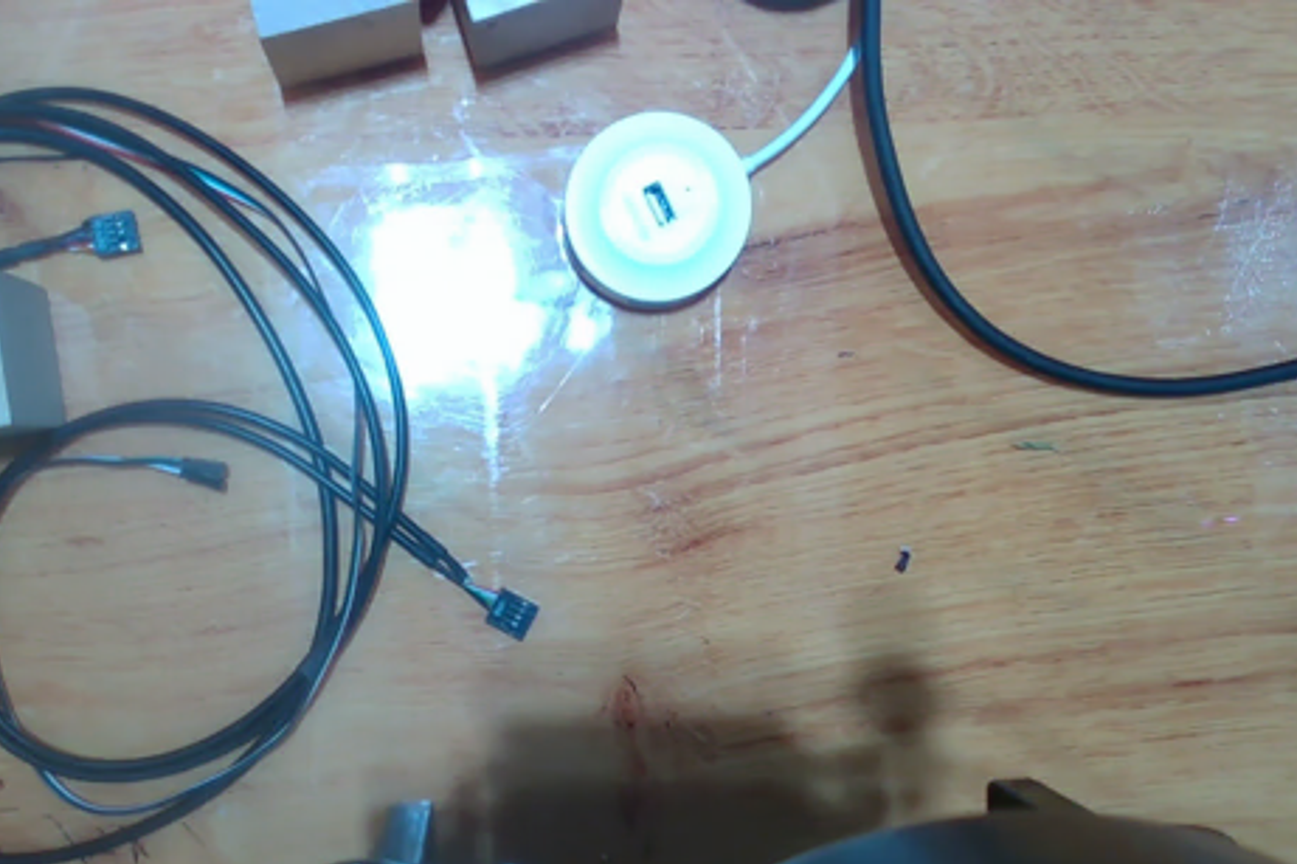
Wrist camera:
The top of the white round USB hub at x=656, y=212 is 20 mm above the table.
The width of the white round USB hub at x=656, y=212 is 58 mm.
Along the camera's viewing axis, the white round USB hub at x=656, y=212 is 404 mm out.
